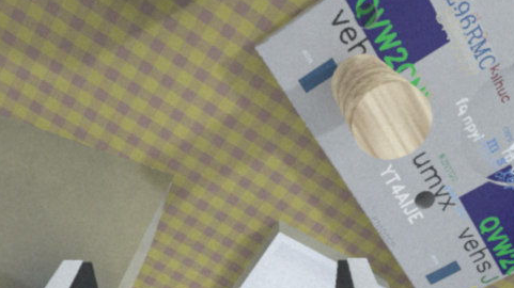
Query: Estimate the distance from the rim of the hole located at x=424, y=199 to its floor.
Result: 1.0 centimeters.
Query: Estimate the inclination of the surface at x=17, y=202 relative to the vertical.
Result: 0°.
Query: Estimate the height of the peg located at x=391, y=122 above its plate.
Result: 5.1 centimeters.
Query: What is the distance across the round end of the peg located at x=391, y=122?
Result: 2.2 centimeters.
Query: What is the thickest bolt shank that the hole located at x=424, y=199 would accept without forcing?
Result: 0.9 centimeters.
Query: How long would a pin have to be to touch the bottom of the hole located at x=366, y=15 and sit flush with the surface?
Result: 0.4 centimeters.
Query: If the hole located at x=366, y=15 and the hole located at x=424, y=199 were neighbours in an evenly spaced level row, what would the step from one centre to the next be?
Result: 7.9 centimeters.
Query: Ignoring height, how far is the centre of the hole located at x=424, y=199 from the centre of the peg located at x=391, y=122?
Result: 5.7 centimeters.
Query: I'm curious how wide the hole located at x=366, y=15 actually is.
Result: 0.9 centimeters.
